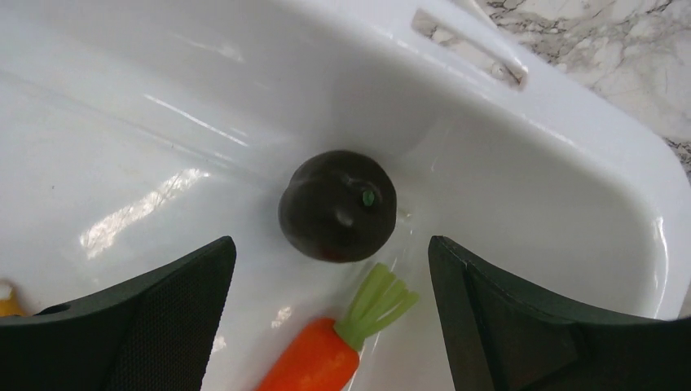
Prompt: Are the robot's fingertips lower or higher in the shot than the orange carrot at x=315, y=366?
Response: higher

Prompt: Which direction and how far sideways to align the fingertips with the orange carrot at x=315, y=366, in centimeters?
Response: left 1.2 cm

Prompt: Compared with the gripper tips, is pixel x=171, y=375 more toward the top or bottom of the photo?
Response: bottom

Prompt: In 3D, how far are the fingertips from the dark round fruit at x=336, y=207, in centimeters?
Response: 3.2 cm

